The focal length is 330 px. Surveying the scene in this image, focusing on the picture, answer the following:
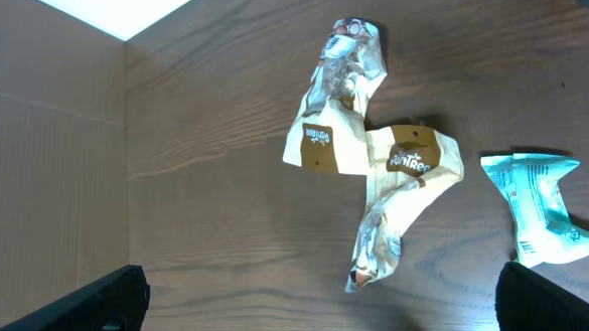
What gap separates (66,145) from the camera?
637 mm

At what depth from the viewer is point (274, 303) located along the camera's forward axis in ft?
1.628

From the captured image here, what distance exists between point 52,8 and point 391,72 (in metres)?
0.689

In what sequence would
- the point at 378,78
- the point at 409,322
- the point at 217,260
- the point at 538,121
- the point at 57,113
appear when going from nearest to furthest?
the point at 538,121, the point at 409,322, the point at 378,78, the point at 217,260, the point at 57,113

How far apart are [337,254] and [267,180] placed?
16.2 centimetres

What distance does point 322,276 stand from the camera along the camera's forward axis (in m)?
0.461

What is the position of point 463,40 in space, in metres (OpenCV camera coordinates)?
(0.211, -0.156, 0.404)

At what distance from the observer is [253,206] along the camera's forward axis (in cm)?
53.7

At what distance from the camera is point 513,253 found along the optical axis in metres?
0.350

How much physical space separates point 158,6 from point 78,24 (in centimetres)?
17.9

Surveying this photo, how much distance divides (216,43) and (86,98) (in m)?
0.308

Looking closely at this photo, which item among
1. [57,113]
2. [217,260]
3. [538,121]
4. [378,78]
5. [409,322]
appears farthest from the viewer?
[57,113]

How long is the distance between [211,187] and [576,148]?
516 millimetres

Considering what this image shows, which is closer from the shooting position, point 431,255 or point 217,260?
point 431,255

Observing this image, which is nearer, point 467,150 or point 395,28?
point 467,150

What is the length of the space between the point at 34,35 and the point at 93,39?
114 millimetres

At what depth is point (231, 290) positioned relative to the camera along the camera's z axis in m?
0.541

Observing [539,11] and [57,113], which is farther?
[57,113]

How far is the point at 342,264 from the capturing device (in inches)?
17.65

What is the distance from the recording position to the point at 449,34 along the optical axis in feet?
1.358

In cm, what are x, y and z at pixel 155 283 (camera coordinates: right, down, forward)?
(-27.0, 22.9, 63.5)

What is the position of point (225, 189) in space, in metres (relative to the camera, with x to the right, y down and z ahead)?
(-0.121, 0.042, 0.574)

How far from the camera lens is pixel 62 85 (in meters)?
0.655
